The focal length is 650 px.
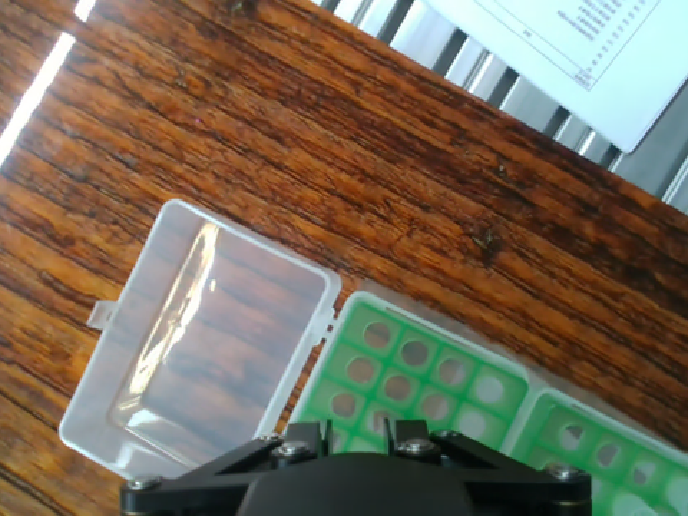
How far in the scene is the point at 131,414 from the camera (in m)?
0.350

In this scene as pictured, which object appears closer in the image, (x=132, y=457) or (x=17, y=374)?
(x=132, y=457)

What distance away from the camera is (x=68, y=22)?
1.347 ft

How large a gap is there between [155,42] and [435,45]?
174 mm

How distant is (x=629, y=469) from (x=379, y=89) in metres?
0.255

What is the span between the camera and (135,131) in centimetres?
41.2

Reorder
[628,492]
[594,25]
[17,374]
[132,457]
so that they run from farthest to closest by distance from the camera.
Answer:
[17,374] > [594,25] > [132,457] > [628,492]

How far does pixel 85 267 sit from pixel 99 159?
2.70 inches

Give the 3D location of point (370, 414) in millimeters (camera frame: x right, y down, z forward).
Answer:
(11, 67, 277)

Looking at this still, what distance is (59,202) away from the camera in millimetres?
417

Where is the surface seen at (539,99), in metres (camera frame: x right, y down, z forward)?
(0.122, -0.099, 0.400)

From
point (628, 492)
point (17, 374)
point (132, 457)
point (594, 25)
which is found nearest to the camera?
point (628, 492)

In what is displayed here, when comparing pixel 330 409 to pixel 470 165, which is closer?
pixel 330 409

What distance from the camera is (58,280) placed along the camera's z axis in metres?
0.419

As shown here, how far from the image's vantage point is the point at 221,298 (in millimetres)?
410

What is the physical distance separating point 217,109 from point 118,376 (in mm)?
176

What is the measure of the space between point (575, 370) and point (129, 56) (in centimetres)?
34.2

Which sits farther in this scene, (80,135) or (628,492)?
(80,135)

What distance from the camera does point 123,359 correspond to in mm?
322

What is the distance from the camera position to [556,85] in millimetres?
398

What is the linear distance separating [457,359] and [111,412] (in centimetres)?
18.0

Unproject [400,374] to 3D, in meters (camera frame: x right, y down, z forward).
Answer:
(0.024, 0.050, 0.276)

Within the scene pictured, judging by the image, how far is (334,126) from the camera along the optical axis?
40.6cm
